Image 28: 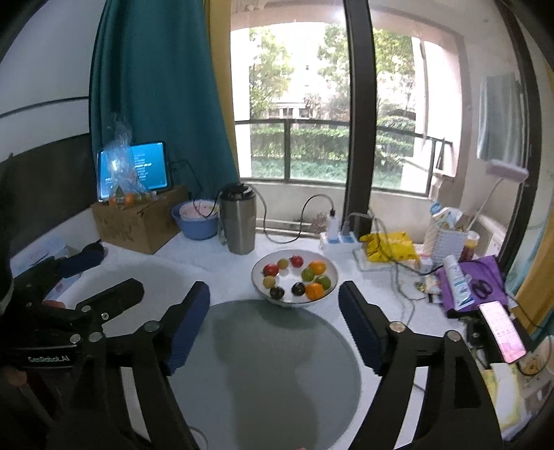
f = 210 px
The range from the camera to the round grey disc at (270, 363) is 266 mm.
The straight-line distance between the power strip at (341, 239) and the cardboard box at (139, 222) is 532 mm.
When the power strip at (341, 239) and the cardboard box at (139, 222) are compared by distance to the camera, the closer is the cardboard box.
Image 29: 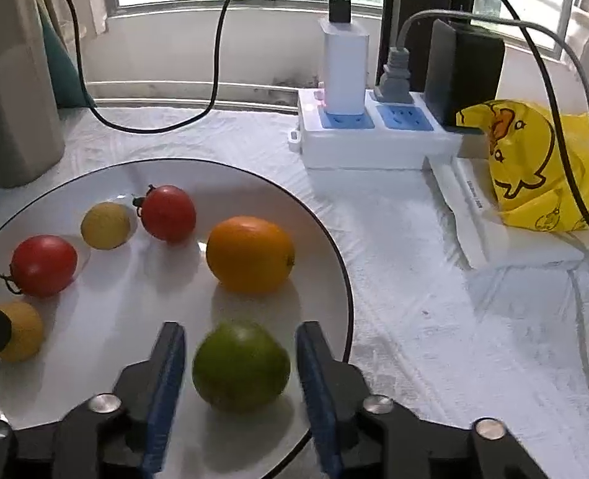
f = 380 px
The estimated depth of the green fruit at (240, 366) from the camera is 108 mm.
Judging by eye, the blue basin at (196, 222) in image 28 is 538 mm from the camera.
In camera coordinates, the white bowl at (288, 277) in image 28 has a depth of 450 mm.
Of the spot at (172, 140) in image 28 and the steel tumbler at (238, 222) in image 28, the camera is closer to the steel tumbler at (238, 222) in image 28.
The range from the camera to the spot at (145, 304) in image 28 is 355 mm.
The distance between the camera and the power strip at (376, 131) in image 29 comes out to 227 mm.
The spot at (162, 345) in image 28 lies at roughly 63 mm from the camera.
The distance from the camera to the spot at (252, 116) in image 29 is 286 mm.
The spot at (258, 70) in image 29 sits 1684 mm from the camera.
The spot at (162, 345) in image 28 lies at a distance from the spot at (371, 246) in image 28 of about 490 mm.
